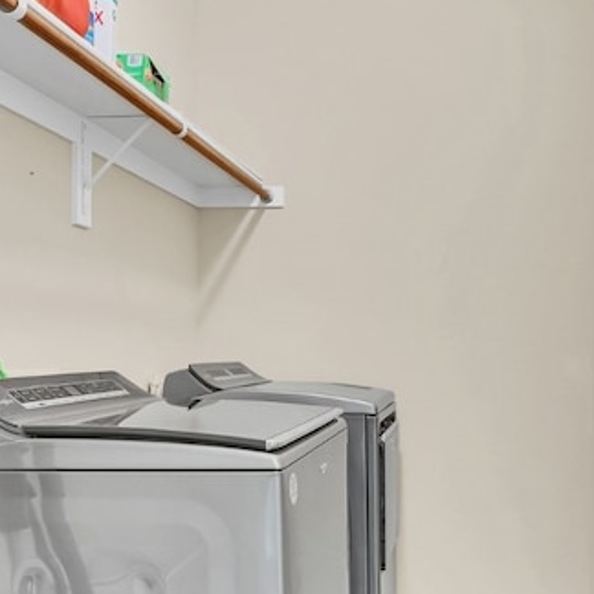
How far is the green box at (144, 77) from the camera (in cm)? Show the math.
Opposite edges: (117, 53), (170, 93)
True size ~ 17.3 cm
Apparent size = sqrt((170 - 117)**2 + (93 - 53)**2) = 66 px
Focal length ~ 880 px
Depth = focal length * true size / apparent size = 880 * 17.3 / 66 = 230.7 cm
